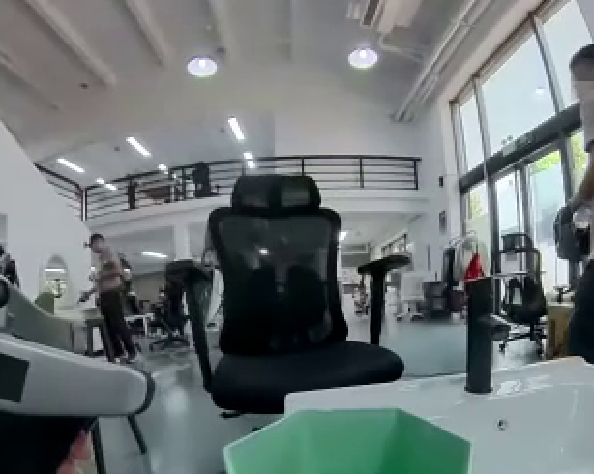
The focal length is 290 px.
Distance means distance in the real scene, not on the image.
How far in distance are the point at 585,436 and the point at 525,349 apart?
2666 mm

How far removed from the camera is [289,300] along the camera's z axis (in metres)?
1.07

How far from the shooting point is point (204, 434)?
3.937ft

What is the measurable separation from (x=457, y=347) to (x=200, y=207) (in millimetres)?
5267

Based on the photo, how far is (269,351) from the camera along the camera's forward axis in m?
1.01

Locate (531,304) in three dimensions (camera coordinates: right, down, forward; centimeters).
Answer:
(199.2, 45.1, 197.9)

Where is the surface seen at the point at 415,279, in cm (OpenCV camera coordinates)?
(207.6, 67.9, 489.9)

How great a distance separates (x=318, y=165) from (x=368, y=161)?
101.5 centimetres

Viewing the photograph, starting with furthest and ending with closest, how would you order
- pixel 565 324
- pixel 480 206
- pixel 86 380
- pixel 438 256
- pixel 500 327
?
pixel 438 256 → pixel 480 206 → pixel 565 324 → pixel 500 327 → pixel 86 380

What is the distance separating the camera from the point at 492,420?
0.28m

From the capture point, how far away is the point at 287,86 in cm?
616.3

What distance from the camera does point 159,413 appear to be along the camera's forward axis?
1.53 meters

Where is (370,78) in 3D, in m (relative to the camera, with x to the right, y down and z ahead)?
(1.388, -3.391, 6.109)

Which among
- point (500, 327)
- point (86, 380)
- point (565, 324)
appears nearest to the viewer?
point (86, 380)

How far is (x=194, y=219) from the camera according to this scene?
19.889 ft

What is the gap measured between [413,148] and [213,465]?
6491 mm

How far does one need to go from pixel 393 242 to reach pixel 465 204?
175.5cm

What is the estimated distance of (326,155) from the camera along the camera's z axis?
609.0 cm

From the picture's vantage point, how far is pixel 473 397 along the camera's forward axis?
12.67 inches

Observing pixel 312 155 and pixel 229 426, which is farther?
pixel 312 155

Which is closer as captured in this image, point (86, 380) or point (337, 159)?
point (86, 380)

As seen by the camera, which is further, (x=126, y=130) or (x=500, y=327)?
(x=126, y=130)

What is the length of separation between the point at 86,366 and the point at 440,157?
590.4cm
